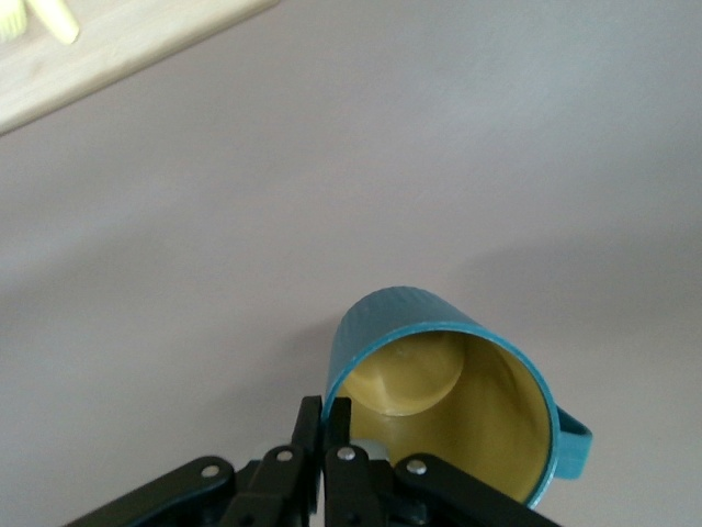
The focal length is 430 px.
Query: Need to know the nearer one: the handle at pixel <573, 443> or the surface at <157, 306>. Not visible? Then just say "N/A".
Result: That's the handle at pixel <573, 443>.
